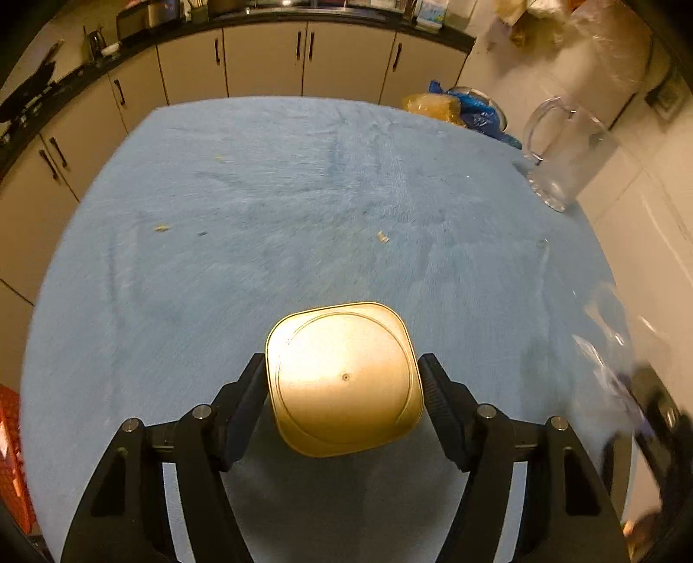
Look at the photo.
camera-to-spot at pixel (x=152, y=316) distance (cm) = 14
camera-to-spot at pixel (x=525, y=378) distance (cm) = 16
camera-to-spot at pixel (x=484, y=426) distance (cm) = 6
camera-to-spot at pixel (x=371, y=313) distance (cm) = 11
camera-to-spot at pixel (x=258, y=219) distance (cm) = 19
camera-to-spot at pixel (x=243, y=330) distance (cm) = 15
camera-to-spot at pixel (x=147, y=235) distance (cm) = 17
